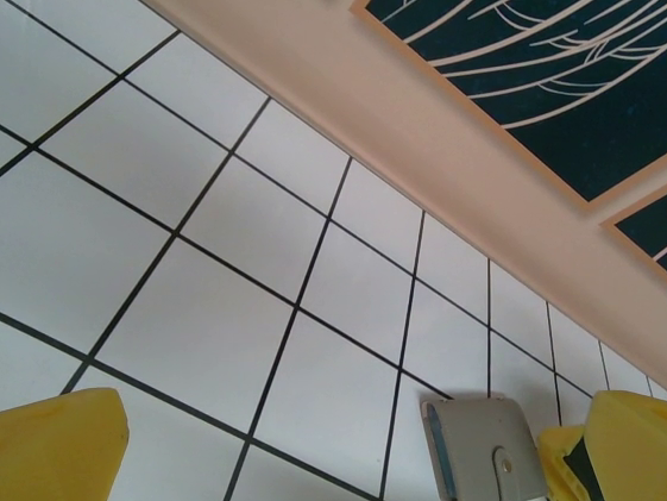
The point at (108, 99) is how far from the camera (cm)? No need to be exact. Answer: 34 cm
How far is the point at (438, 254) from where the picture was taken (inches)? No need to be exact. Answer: 19 in
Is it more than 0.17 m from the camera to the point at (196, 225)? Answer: Yes
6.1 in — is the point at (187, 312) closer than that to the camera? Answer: No
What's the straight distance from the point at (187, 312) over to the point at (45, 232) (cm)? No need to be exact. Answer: 9 cm
